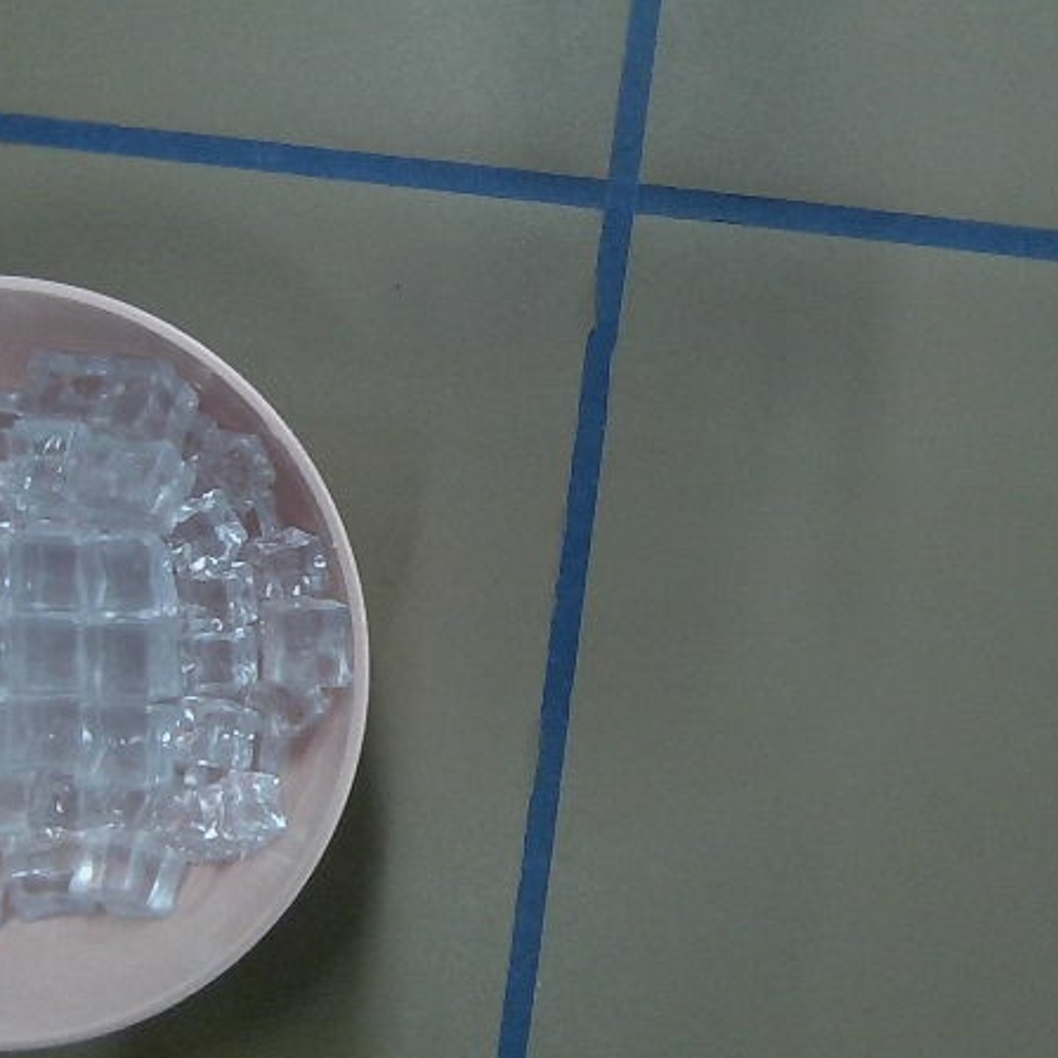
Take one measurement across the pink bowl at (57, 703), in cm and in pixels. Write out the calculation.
True size ≈ 19.6 cm
Edge pixels: (57, 284), (57, 1042)
Size in pixels = 1042 - 284 = 758 px
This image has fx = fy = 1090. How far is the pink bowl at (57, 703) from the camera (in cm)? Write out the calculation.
Depth = focal length * true size / size in pixels = 1090 * 19.6 / 758 = 28.2 cm
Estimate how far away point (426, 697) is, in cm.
37.6
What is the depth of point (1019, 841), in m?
0.37
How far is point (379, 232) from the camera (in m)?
0.37
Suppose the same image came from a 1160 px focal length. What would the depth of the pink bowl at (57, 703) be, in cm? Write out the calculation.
Depth = focal length * true size / size in pixels = 1160 * 19.6 / 758 = 30.0 cm
